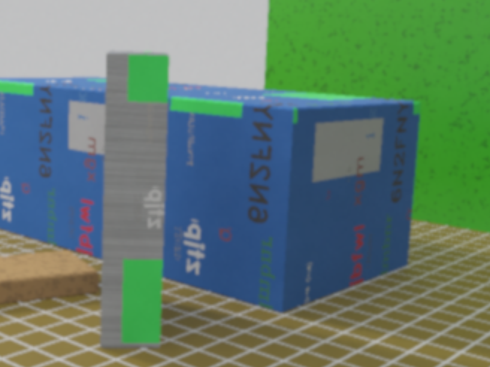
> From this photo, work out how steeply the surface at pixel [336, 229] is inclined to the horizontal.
About 90 deg
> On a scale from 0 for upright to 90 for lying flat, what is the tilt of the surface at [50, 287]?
About 0 deg
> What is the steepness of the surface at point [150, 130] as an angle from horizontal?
About 90 deg
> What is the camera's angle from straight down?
About 81 deg
